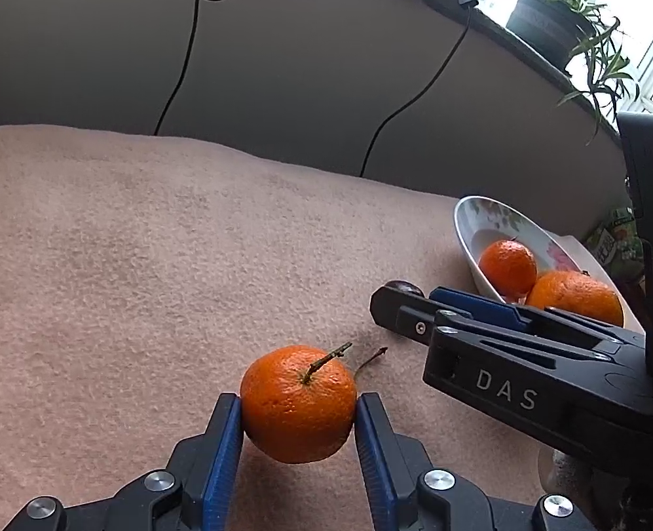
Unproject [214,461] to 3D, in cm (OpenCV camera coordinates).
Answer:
(-2.5, 4.4, 8.1)

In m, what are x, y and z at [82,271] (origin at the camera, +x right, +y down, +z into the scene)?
(-0.104, 0.001, 0.150)

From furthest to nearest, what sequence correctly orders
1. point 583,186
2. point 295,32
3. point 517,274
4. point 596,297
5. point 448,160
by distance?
point 583,186
point 448,160
point 295,32
point 517,274
point 596,297

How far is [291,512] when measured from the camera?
11.7 cm

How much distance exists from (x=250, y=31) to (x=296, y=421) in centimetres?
35.4

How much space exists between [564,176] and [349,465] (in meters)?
0.70

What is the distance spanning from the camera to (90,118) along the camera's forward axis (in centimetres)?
33.1

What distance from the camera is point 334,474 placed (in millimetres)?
134

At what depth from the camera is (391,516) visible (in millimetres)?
68

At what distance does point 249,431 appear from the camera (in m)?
0.11

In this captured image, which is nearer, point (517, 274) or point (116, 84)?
point (517, 274)

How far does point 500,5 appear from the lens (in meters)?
0.56

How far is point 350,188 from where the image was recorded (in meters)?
0.30

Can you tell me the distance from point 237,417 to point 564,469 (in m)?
0.12

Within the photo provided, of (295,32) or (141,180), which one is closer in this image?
(141,180)

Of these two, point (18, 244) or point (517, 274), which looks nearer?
point (18, 244)

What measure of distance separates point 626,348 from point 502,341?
60 millimetres

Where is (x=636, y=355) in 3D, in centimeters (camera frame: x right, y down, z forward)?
(11.3, 2.9, 11.1)

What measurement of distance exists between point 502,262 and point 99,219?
23.5 cm

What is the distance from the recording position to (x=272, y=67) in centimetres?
36.3

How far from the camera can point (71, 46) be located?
276mm

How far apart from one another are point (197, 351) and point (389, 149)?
0.40m

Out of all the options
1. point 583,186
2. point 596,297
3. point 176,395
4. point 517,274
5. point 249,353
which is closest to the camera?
point 176,395
